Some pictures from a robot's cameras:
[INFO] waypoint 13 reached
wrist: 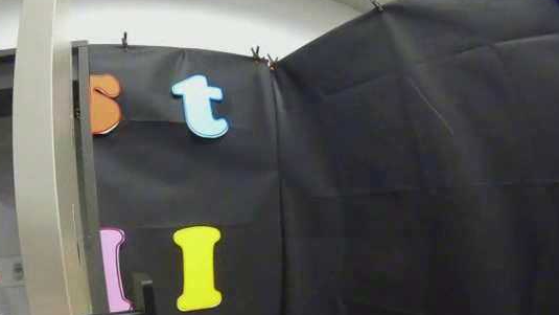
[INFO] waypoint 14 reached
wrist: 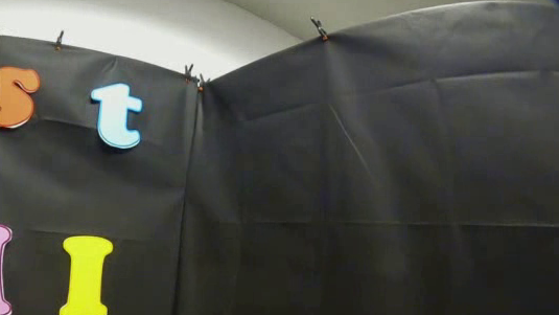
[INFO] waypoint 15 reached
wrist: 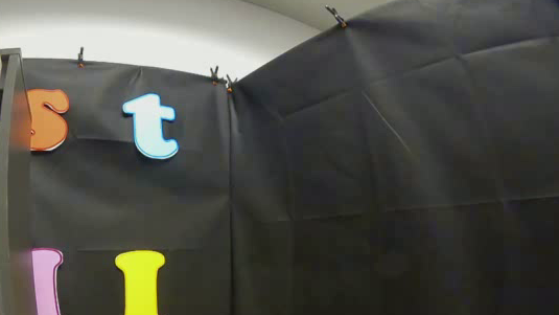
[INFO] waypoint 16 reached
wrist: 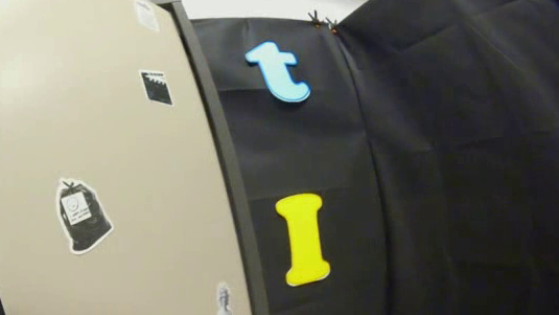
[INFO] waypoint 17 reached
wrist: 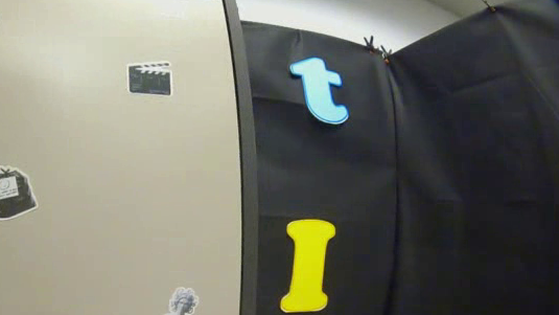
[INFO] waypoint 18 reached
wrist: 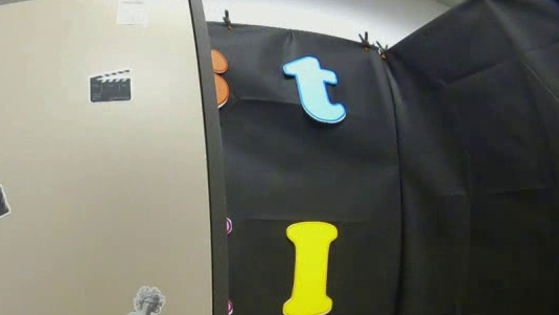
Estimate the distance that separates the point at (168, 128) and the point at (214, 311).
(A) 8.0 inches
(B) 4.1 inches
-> A
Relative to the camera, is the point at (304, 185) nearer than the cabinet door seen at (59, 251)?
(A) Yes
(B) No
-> B
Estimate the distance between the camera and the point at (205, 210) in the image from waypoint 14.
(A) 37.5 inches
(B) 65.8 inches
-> A
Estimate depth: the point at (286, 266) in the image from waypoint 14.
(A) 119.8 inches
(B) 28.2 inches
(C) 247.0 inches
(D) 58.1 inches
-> B
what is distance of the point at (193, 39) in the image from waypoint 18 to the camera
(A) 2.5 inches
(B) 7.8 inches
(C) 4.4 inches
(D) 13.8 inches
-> D
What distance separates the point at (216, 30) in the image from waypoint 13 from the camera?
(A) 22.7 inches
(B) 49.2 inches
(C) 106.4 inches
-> B
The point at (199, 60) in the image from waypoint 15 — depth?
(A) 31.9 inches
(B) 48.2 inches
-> B
